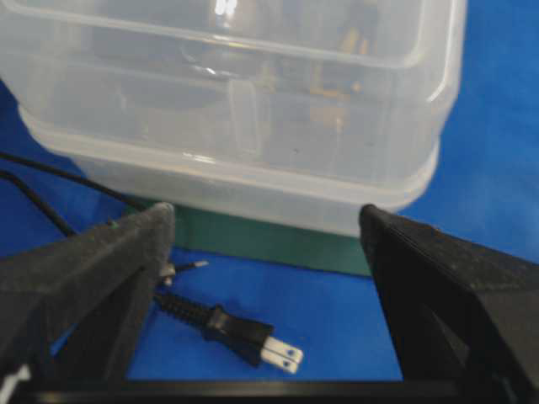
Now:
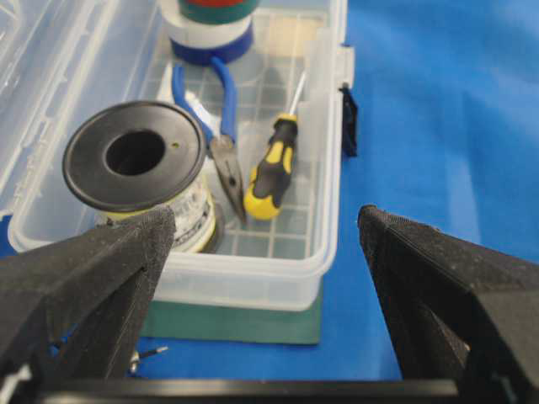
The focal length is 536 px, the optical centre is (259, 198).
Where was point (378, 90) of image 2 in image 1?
out of view
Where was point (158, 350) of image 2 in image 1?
[197, 264]
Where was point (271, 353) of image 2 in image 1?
[322, 278]
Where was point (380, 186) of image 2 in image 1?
[463, 94]
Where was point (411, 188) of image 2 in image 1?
[500, 100]
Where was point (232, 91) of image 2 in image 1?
out of view
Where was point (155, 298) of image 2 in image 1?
[195, 206]
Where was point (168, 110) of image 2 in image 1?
out of view
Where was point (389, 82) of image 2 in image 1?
out of view
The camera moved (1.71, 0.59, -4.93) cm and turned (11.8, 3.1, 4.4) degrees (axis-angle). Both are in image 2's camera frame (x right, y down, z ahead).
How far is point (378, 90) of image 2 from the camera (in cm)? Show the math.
Match in image 1: out of view, so can't triangulate
Depth ≈ 45.5 cm
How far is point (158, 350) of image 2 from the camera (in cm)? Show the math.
Match in image 1: (197, 264)
Lens distortion: small
With the camera's turn undone = (197, 264) rotated by (-11.8, -3.1, -4.4) degrees = (173, 388)
Parallax in y = 388 − 350 = 38 px
Pixels from centre = 388 − 198 = 190 px
Depth = (focal length × move down − pixels from centre × move ahead) / parallax = (536 × 0.59 − 190 × (-4.93)) / 38 = (316.24 − (-936.7)) / 38 = 1252.94 / 38 = 33.0 cm
